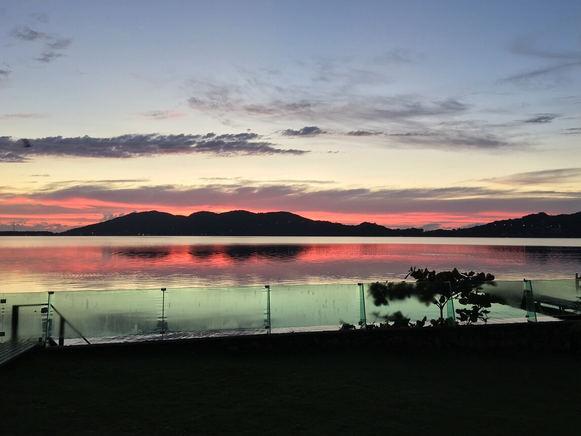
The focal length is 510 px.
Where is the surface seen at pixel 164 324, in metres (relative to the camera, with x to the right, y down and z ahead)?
(-3.33, 2.81, 13.44)

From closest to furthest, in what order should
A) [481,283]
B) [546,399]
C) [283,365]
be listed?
[546,399]
[283,365]
[481,283]

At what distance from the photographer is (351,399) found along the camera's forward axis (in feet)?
31.3

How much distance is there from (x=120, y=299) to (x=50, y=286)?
39268mm

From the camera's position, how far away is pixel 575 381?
11046 millimetres

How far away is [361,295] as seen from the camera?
48.1ft

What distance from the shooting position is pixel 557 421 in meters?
8.50

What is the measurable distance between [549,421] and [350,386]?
3.65 meters

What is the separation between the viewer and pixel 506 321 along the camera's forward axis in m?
14.8

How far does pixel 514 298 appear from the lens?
50.4ft

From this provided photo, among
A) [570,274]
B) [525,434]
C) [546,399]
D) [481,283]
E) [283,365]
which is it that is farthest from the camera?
[570,274]

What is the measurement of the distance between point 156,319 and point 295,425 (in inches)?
255

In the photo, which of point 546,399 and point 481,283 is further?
point 481,283

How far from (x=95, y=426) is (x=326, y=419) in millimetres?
3659

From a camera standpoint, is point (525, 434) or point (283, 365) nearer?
point (525, 434)

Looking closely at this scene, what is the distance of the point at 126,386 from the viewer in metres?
10.1

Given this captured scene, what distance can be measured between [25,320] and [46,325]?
52cm

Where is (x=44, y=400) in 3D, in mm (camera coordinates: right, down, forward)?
(-4405, 3264, 9175)

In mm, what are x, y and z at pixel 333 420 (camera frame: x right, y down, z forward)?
(715, 3347, 8389)

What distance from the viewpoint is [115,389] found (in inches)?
389

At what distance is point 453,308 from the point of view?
1475cm

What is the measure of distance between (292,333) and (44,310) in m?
6.38

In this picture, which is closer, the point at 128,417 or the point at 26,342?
the point at 128,417
